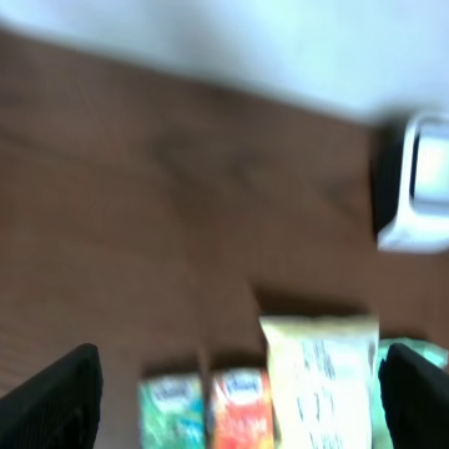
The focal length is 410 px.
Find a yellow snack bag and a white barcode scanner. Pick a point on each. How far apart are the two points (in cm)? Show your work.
Yellow snack bag: at (323, 348), depth ≈ 34.2 cm
White barcode scanner: at (425, 170), depth ≈ 39.8 cm
Gap in the image plane ≈ 19.4 cm
Depth gap = 39.8 - 34.2 = 5.6 cm
Total distance = sqrt(gap in the image plane^2 + depth gap^2) = sqrt(19.4^2 + 5.6^2) = 20.2 cm
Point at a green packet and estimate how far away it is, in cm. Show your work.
Pixel: (170, 394)
Opposite edges: (141, 413), (202, 411)
Apparent span = sqrt((202 - 141)^2 + (413 - 411)^2) = 61 px
True span ≈ 5.0 cm
Depth = focal length * true span / apparent span = 410 * 5.0 / 61 = 33.6 cm
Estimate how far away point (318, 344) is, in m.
0.34
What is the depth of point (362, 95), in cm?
44.3
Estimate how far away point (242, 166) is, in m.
0.44
